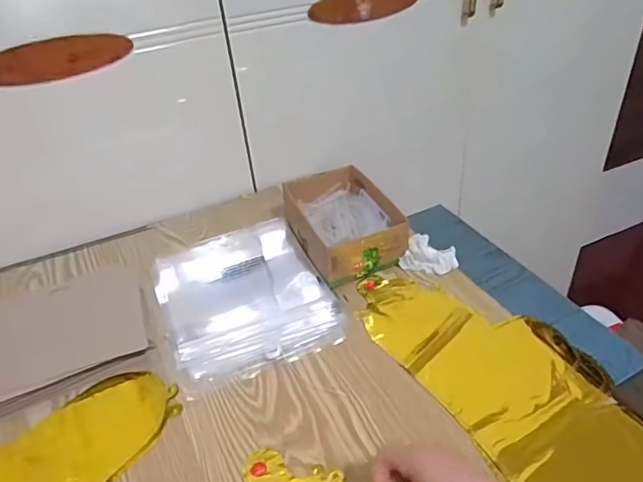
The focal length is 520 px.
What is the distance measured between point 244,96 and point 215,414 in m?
0.51

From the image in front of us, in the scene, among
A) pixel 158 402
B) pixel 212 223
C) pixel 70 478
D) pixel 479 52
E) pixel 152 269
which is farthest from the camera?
pixel 479 52

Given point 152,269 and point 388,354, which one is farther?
point 152,269

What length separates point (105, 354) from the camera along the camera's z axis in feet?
2.11

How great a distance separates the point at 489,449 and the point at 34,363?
0.53m

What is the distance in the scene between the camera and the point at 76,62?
2.372 ft

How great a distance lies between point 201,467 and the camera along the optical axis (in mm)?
515

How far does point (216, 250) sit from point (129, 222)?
0.760 ft

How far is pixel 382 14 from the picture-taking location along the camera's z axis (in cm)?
86.8

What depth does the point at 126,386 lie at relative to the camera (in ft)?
1.97

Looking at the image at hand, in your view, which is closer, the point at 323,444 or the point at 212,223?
the point at 323,444

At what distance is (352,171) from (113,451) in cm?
51.0

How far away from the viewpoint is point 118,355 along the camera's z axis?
0.64m

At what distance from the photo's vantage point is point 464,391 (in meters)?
0.55

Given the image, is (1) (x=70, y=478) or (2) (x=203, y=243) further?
(2) (x=203, y=243)

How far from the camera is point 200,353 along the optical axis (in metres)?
0.63

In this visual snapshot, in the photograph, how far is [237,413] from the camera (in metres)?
0.56

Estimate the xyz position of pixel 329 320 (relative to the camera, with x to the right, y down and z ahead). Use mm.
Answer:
(11, 101, 657)

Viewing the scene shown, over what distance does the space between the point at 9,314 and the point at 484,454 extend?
60.4 cm

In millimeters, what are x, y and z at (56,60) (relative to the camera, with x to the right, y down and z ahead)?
(-350, -240, 707)

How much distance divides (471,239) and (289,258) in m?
0.29

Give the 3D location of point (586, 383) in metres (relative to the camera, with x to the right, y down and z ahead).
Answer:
(0.295, 0.159, 0.565)

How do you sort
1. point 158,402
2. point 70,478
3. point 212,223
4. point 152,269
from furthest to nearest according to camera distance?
point 212,223
point 152,269
point 158,402
point 70,478
